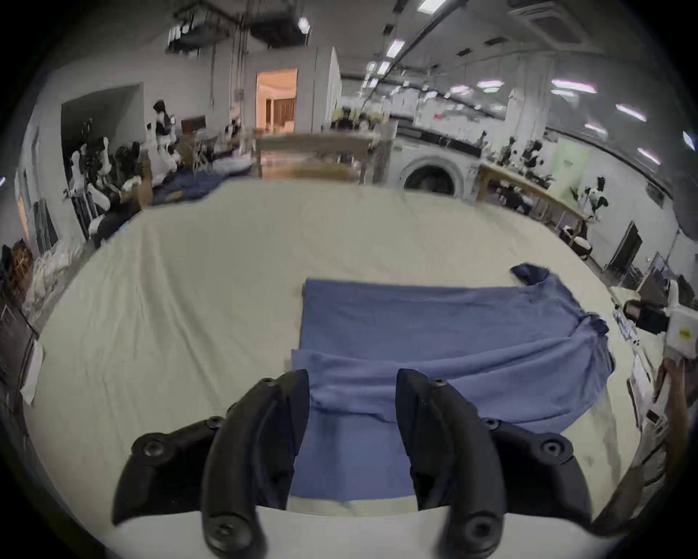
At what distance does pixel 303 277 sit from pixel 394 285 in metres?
0.143

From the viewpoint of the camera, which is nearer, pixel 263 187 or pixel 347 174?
pixel 263 187

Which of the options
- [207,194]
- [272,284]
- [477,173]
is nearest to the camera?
[272,284]

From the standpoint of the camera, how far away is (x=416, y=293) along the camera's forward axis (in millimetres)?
304

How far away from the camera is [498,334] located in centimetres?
25.5

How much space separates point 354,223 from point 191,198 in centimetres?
56.9

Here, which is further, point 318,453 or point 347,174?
point 347,174

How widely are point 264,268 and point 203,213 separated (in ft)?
1.130

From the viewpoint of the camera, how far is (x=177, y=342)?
0.655ft

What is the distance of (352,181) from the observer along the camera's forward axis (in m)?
1.318

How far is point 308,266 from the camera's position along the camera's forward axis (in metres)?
0.341

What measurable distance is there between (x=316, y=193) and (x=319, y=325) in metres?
0.508

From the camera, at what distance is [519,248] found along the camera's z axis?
0.502m

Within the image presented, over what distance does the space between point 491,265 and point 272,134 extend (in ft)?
4.542

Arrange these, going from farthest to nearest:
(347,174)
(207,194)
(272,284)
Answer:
(347,174) → (207,194) → (272,284)

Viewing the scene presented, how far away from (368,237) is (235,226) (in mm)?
306

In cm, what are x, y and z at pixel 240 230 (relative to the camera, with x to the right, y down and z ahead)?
(-24.1, -10.9, 41.1)

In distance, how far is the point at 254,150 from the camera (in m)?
1.166

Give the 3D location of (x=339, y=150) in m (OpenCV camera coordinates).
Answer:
(-0.061, -0.804, 1.120)

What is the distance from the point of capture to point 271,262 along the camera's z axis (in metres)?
0.340

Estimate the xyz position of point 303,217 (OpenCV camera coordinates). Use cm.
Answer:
(-11.2, -15.3, 48.1)

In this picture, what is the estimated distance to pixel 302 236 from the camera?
41.1cm

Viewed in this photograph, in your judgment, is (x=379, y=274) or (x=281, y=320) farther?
(x=379, y=274)
